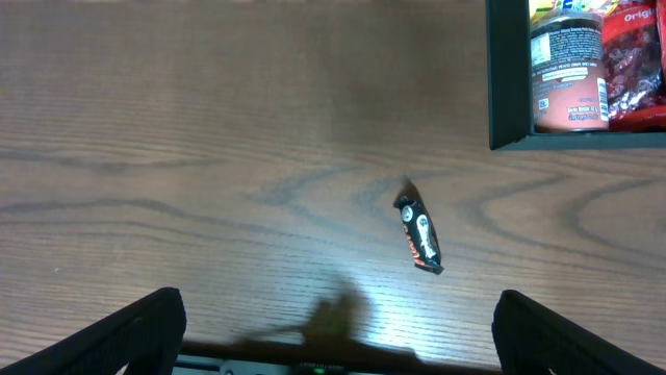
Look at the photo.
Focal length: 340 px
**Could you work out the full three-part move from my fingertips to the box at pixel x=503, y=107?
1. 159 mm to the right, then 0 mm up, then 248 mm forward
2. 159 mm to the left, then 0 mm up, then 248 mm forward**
1. 159 mm to the right, then 0 mm up, then 248 mm forward

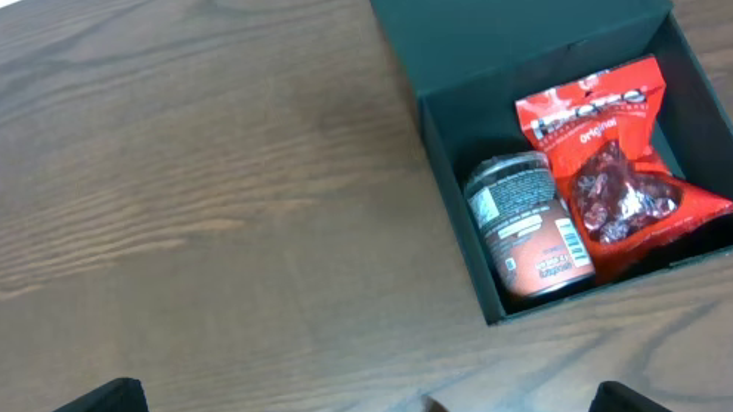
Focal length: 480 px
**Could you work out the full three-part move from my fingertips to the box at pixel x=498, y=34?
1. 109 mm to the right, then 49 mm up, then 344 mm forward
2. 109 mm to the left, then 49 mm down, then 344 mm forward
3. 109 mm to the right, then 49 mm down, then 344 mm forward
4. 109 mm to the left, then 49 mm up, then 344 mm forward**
1. 109 mm to the right, then 49 mm up, then 344 mm forward

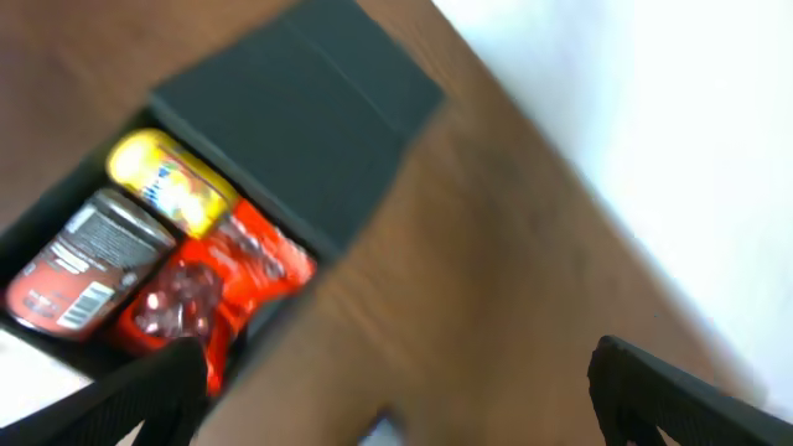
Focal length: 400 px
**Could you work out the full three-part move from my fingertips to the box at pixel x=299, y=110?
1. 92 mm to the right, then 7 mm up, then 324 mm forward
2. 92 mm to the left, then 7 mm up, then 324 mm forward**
2. 92 mm to the left, then 7 mm up, then 324 mm forward

